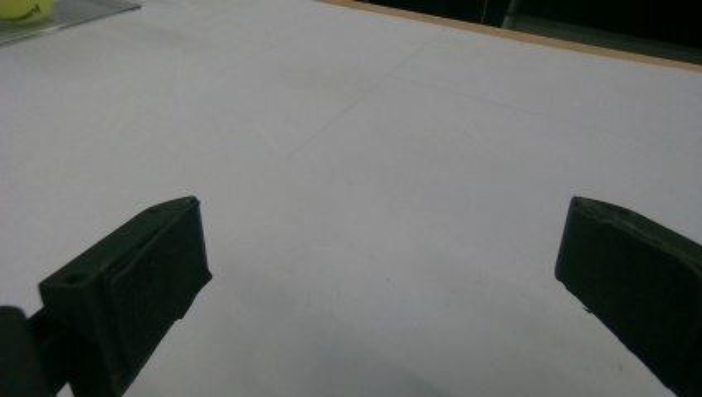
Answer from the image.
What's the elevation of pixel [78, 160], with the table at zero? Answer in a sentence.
Its height is 0.0 cm.

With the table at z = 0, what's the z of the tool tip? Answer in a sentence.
The drop is 4.7 cm.

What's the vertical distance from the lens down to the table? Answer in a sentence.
It's 12.8 cm up.

